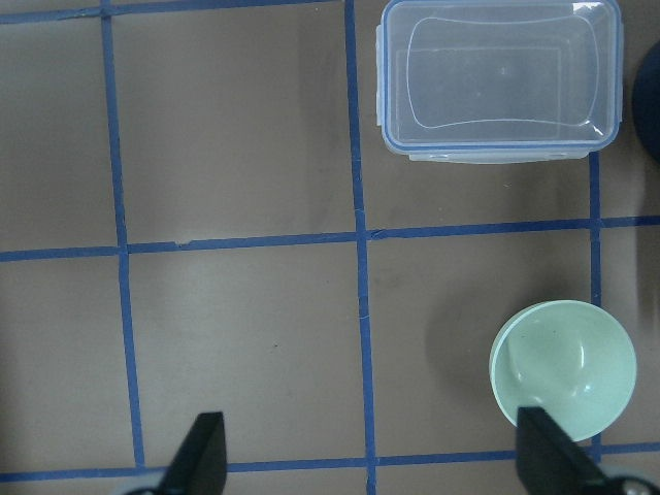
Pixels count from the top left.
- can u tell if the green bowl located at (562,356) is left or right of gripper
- Right
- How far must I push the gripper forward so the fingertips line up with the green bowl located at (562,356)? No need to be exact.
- 13 in
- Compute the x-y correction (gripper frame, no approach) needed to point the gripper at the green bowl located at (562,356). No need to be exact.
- 9 in to the right, 3 in down
